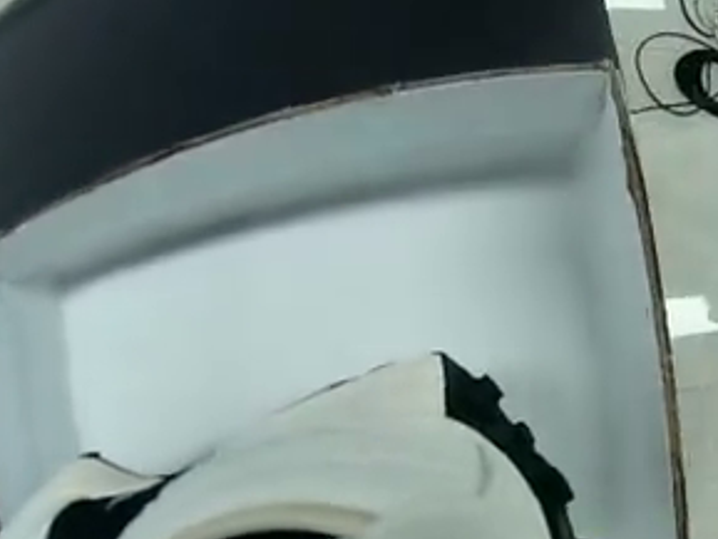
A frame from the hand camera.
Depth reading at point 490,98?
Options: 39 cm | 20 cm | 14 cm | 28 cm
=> 20 cm
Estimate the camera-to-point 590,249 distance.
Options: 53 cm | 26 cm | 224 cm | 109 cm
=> 26 cm
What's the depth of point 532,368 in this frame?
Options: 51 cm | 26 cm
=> 26 cm
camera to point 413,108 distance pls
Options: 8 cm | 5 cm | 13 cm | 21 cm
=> 21 cm
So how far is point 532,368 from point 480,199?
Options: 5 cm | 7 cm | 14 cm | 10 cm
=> 10 cm
